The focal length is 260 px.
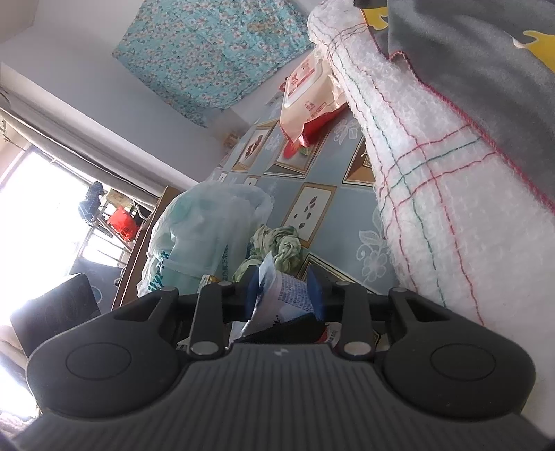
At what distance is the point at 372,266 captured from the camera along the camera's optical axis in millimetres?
179

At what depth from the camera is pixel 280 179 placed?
0.378 metres

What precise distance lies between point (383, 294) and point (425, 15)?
232mm

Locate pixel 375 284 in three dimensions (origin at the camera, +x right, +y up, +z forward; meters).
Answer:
(0.067, -0.051, 0.169)

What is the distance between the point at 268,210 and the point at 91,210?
8.003 ft

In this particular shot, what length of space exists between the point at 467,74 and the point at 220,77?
76.17 inches

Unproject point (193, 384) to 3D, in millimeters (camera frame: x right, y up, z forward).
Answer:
(-18, -36, 43)

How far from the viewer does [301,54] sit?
157.9cm

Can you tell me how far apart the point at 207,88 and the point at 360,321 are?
2.066 m

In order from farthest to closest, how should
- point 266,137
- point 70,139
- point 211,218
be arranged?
1. point 70,139
2. point 266,137
3. point 211,218

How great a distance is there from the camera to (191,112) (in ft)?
6.405

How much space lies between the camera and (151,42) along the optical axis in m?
1.478

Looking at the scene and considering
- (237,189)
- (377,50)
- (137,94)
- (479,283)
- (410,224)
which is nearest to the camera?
(479,283)

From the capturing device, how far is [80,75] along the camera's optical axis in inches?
52.40

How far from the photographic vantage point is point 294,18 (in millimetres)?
1371

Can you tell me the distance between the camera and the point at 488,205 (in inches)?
3.27

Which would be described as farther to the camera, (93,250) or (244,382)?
(93,250)

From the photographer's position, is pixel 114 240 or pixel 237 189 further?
pixel 114 240

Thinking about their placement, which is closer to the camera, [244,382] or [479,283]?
[244,382]

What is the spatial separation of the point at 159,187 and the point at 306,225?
175.3 cm

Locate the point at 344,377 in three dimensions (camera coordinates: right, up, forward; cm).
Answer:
(1.4, -3.6, 4.7)

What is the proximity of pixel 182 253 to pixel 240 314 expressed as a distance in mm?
230

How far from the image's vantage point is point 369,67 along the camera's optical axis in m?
0.197
